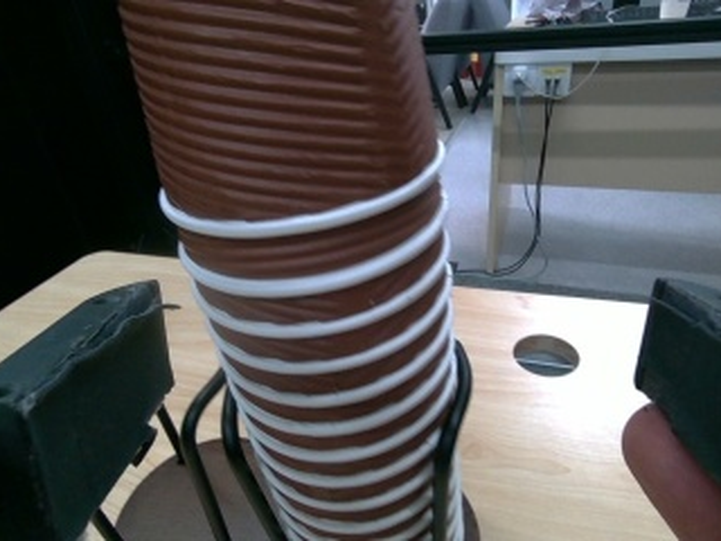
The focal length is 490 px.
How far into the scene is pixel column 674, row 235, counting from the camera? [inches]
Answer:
69.4 in
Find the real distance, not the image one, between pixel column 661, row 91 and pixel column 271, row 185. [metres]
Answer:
1.443 m
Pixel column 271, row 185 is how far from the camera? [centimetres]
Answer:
11.5 cm
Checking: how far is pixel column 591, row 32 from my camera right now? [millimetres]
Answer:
912 mm
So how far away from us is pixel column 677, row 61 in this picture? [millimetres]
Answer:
1197 mm
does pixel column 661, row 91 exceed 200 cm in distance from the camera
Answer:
nope
